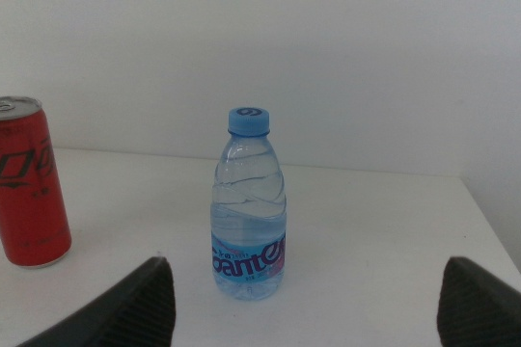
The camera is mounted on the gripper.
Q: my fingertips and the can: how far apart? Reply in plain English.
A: From the fingertips, the distance to the can comes to 33.8 centimetres.
